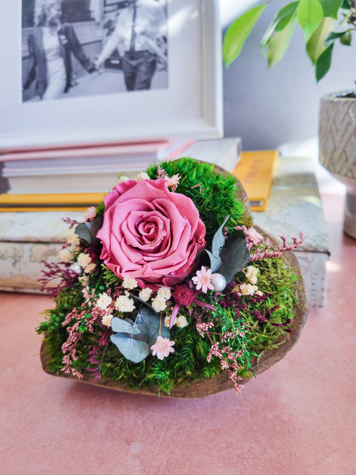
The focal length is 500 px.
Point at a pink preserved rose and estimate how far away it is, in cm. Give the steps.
Pixel: (150, 232)
Endpoints: (115, 187), (184, 278)
Apparent span = sqrt((184 - 115)**2 + (278 - 187)**2) = 114 px
Actual span ~ 5.6 cm
Depth = focal length * actual span / apparent span = 500 * 5.6 / 114 = 24.6 cm
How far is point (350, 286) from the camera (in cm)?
38.7
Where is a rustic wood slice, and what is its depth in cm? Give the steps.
Pixel: (223, 377)
Endpoints: (48, 373), (304, 299)
Apparent span = sqrt((304 - 48)**2 + (373 - 299)**2) = 266 px
Actual span ~ 13.7 cm
Depth = focal length * actual span / apparent span = 500 * 13.7 / 266 = 25.8 cm
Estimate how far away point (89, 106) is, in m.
0.436
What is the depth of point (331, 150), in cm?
44.3
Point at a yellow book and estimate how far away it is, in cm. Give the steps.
Pixel: (257, 175)
Endpoints: (256, 210), (258, 150)
Apparent span = sqrt((258 - 256)**2 + (210 - 150)**2) = 60 px
Actual span ~ 6.0 cm
Depth = focal length * actual span / apparent span = 500 * 6.0 / 60 = 50.0 cm
